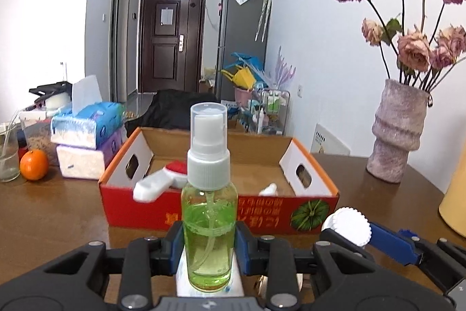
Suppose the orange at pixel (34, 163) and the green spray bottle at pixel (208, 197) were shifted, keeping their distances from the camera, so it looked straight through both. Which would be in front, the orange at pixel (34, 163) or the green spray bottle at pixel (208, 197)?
the green spray bottle

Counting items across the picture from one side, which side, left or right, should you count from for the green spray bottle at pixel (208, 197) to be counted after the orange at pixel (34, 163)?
left

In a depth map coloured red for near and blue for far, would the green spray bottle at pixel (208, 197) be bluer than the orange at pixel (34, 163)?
no

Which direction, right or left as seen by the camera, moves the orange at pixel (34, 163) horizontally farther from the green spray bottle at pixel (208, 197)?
left

